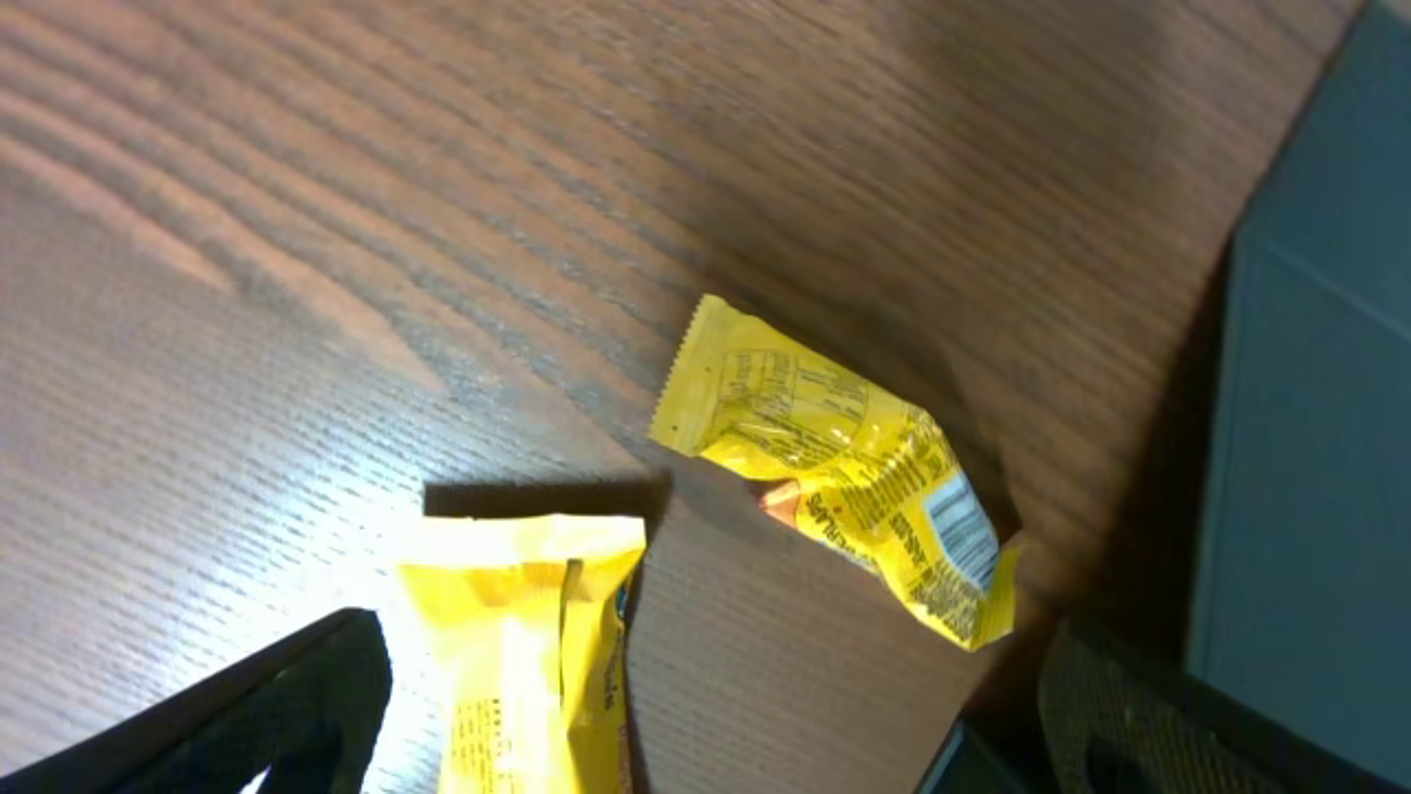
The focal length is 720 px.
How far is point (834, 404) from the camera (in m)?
0.171
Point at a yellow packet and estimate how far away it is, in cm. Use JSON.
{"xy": [766, 409], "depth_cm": 16.5}
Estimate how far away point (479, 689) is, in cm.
17.2
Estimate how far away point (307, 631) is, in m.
0.083
